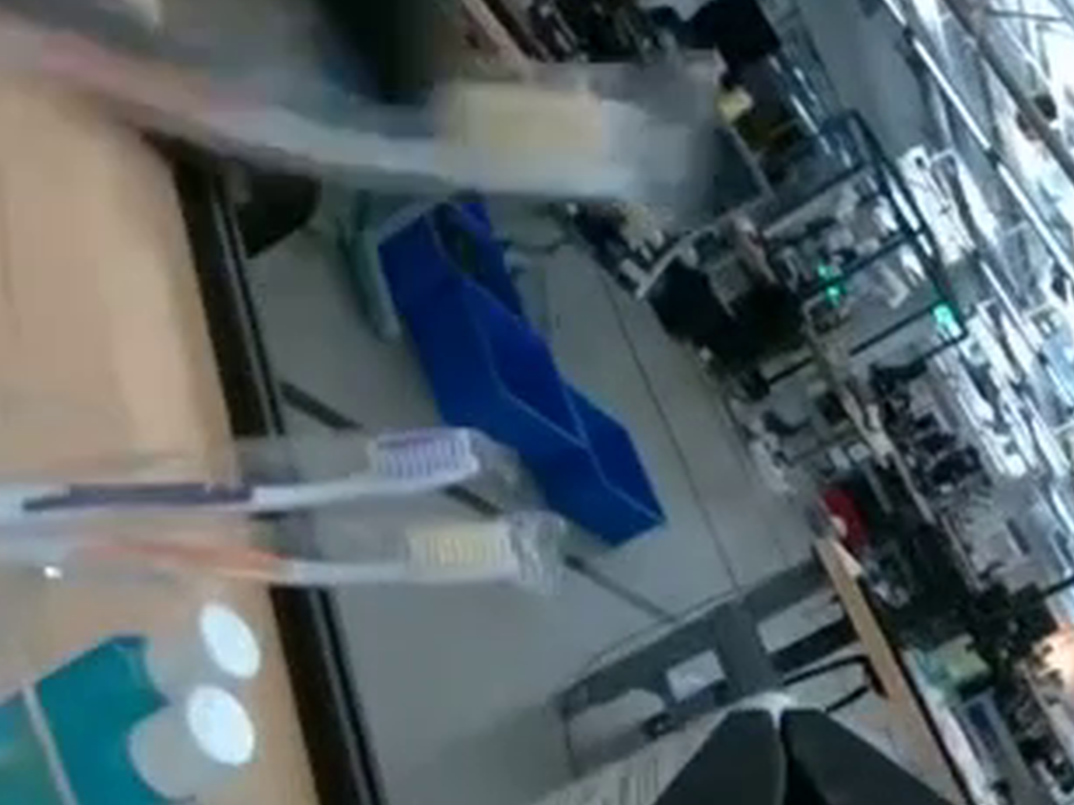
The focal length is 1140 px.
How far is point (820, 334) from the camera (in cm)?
447.8
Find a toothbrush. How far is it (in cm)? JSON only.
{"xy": [421, 460], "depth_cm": 33.1}
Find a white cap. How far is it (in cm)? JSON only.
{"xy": [194, 740], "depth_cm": 27.3}
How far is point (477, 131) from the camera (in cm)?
19.4
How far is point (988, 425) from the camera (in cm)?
440.5
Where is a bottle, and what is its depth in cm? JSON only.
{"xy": [117, 680], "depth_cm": 29.6}
